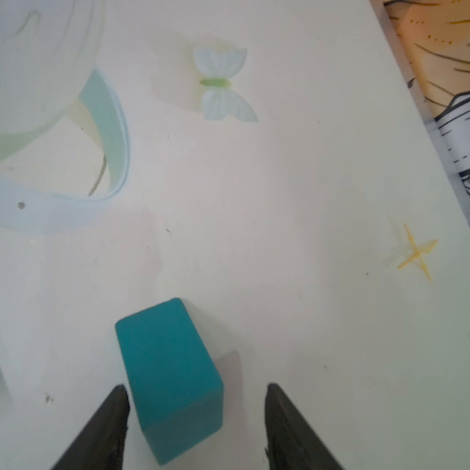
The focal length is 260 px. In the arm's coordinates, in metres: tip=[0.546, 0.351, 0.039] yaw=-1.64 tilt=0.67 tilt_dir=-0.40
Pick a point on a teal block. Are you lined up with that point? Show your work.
Teal block: at (172, 374)
Where the gripper would land if lowered vertically: (197, 396)
Error right in the image ≈ -0.011 m
Error up in the image ≈ 0.008 m
Image right, in the arm's axes = (cos(yaw), sin(yaw)) = (cos(-1.64), sin(-1.64)) = (-0.069, -0.998)
Image up, in the arm's axes = (-sin(yaw), cos(yaw)) = (0.998, -0.069)
Move = error right × image right + error up × image up = -0.011 × (-0.069, -0.998) + 0.008 × (0.998, -0.069) = (0.009, 0.010) m
New position = tip + move = (0.546, 0.351) + (0.009, 0.010) = (0.555, 0.361) m
Distance to move = √(0.009² + 0.010²) = 0.013 m
Lined up (within 0.02 m)? 0.013 < 0.02, so yes
